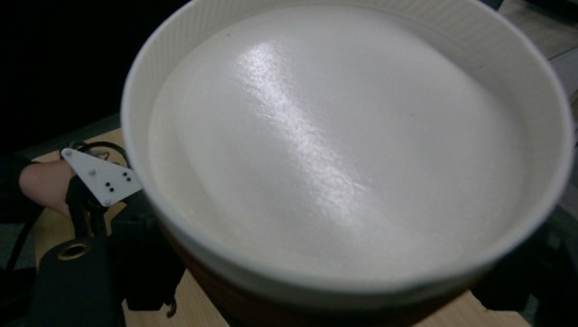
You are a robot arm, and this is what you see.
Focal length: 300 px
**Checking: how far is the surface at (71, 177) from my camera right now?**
0.355 meters

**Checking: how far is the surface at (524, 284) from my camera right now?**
0.070 meters

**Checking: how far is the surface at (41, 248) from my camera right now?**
0.484 meters

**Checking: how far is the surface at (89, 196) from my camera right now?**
0.344 meters

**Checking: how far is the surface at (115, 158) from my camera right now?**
0.540 meters

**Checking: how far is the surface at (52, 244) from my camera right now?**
0.488 meters

